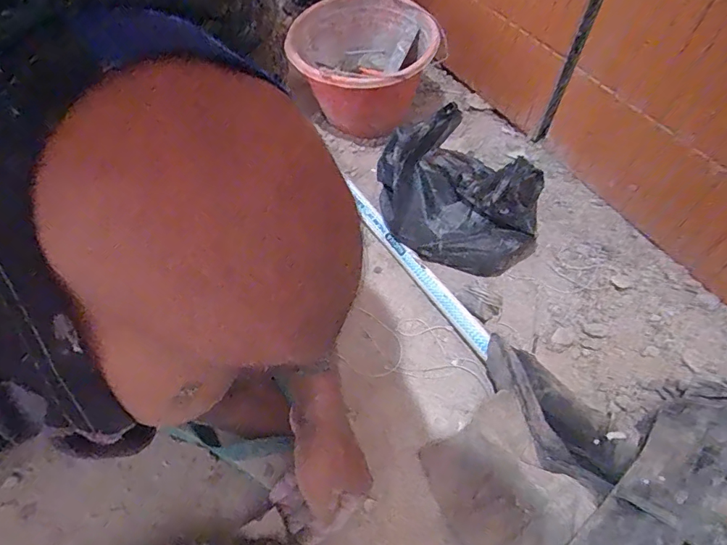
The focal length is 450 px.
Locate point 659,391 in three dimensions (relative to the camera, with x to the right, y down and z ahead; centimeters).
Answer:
(33.8, 13.6, 51.8)

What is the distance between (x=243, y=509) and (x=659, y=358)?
509 millimetres

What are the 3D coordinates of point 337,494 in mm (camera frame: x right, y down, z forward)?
(-22, 184, 377)

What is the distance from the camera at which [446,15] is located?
922 millimetres

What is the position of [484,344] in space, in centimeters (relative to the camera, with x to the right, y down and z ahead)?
(14.4, 8.6, 53.8)

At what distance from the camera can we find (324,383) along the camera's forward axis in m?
0.376

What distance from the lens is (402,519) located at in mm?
465

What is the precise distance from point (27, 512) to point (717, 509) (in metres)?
0.656

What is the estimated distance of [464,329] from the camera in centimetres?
56.3

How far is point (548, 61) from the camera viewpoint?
2.611ft

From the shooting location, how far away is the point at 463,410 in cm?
52.3

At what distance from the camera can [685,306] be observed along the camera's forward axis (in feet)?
1.971

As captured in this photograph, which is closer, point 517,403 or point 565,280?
point 517,403

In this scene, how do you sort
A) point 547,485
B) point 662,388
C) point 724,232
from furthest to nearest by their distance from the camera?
1. point 724,232
2. point 662,388
3. point 547,485

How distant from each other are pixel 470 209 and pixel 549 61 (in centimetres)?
38.5

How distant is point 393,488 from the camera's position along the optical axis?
1.578ft

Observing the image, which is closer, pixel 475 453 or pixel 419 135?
pixel 475 453

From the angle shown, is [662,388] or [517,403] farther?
[662,388]

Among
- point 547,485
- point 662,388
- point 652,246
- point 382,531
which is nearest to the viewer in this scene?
point 547,485

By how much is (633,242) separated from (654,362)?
0.196 metres

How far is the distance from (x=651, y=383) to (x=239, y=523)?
19.01 inches

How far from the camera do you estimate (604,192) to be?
0.701 m

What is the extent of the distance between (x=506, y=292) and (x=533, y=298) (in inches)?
1.45
